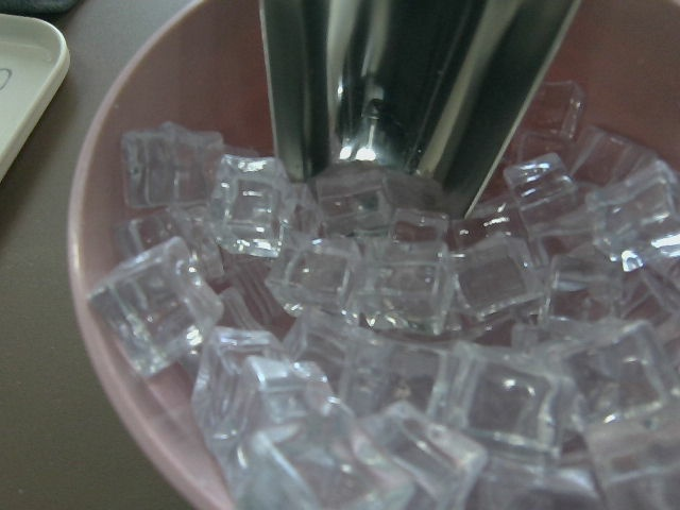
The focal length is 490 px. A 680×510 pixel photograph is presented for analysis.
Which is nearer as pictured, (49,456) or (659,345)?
(659,345)

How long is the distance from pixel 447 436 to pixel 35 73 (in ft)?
0.943

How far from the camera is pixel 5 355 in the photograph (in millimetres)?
206

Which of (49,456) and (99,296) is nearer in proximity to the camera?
(99,296)

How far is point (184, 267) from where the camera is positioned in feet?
0.430

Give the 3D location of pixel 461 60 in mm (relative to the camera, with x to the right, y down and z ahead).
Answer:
(37, -61, 152)

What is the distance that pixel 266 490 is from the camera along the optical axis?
0.311 feet

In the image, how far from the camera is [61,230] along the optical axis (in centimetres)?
23.2

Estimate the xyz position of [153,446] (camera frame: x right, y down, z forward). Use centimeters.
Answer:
(-3.6, 3.6, 9.5)

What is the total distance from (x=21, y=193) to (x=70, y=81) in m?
0.074

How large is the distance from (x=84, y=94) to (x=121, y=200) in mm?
167

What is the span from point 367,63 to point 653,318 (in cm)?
12.9

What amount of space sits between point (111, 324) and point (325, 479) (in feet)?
0.196

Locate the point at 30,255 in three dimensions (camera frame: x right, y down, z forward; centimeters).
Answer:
(-14.2, -0.1, 22.6)

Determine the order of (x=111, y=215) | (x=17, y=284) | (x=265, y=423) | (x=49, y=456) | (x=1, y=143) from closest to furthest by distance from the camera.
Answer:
1. (x=265, y=423)
2. (x=111, y=215)
3. (x=49, y=456)
4. (x=17, y=284)
5. (x=1, y=143)

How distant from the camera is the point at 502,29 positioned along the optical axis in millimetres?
139

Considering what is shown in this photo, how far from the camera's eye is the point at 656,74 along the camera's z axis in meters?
0.187

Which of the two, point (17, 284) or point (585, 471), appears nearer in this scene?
point (585, 471)

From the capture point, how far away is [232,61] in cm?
17.4

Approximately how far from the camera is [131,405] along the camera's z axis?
0.328 ft

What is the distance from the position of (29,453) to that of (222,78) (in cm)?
16.0

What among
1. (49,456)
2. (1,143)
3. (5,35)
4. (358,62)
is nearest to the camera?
(358,62)

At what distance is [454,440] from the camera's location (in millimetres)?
108
